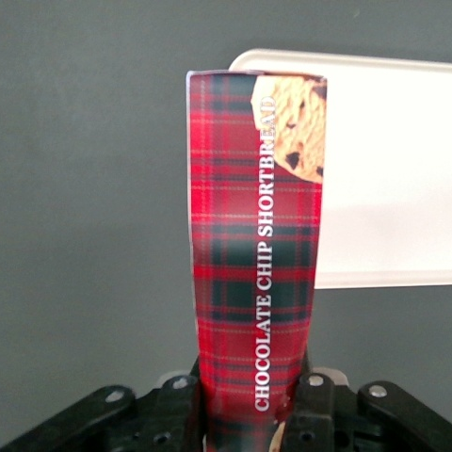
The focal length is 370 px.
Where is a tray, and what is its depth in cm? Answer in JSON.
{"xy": [419, 170], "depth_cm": 44.1}
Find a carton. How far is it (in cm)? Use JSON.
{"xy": [254, 235], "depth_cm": 10.6}
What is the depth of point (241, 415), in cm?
11.5
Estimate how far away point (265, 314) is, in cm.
11.0
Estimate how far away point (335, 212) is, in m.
0.43
